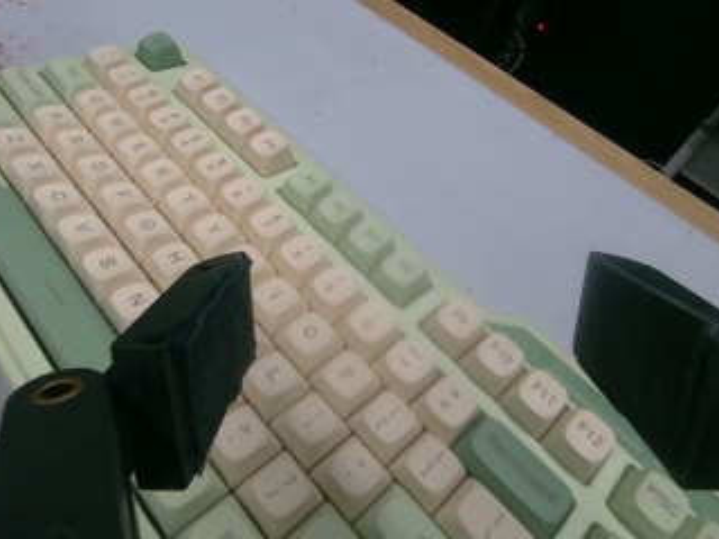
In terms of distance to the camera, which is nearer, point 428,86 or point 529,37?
point 428,86

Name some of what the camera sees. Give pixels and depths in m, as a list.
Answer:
- keys [308, 337]: 0.163 m

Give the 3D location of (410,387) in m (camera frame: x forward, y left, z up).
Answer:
(0.158, -0.017, -0.038)

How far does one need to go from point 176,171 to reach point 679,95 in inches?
63.41

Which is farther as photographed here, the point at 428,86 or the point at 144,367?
the point at 428,86

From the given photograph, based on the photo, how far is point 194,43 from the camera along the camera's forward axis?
1.108ft

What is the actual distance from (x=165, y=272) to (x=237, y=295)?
0.304 feet

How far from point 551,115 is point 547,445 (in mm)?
369

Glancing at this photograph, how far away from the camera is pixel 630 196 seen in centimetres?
34.3

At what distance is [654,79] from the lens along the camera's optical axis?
4.651 feet

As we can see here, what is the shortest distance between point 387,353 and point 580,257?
0.571 feet

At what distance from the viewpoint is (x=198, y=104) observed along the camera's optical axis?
23.5 centimetres

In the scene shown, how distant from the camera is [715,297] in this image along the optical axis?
28.8 cm

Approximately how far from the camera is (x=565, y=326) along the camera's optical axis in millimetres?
242

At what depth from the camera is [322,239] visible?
0.651 feet

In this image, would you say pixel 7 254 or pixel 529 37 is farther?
pixel 529 37

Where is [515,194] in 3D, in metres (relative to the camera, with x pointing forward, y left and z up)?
(0.311, -0.101, 0.048)

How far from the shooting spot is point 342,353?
162 mm
